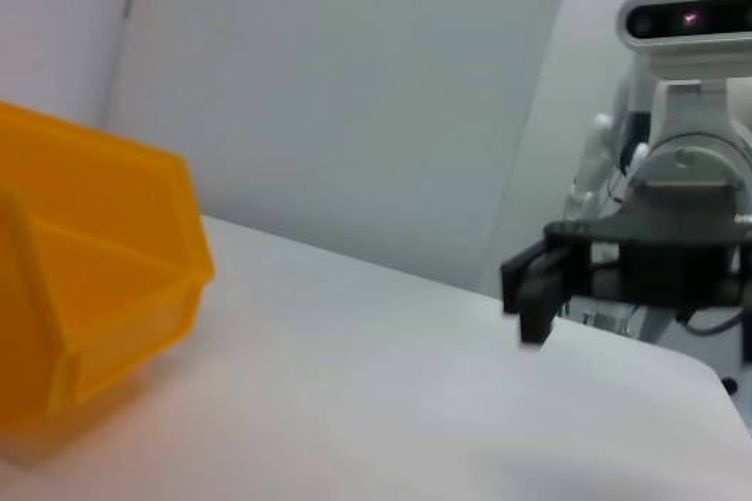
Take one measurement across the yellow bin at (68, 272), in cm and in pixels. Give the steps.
Physical size ≈ 16.9 cm
Opposite edges: (82, 127), (82, 428)
Size in the image = 428 - 127 = 301 px
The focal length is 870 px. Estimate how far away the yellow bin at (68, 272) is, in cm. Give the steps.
Depth = focal length × physical size / size in the image = 870 × 16.9 / 301 = 48.8 cm
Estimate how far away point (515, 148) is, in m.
0.840
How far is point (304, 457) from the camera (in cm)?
45.1
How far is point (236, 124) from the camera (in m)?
0.859
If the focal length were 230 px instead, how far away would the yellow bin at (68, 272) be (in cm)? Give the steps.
Depth = focal length × physical size / size in the image = 230 × 16.9 / 301 = 12.9 cm
